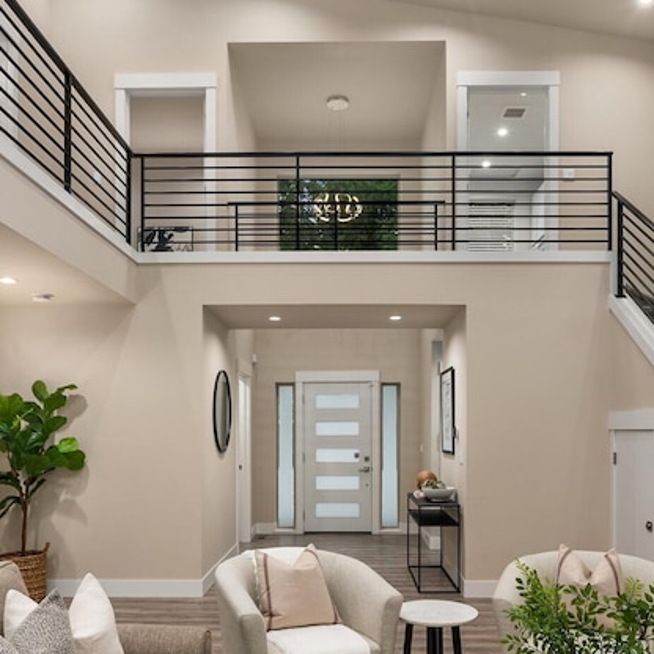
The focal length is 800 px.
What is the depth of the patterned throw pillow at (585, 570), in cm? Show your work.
Endpoints: (557, 567), (622, 574)
True size ~ 31.0 cm
Apparent size = sqrt((622 - 557)**2 + (574 - 567)**2) = 65 px
Depth = focal length * true size / apparent size = 800 * 31.0 / 65 = 381.5 cm
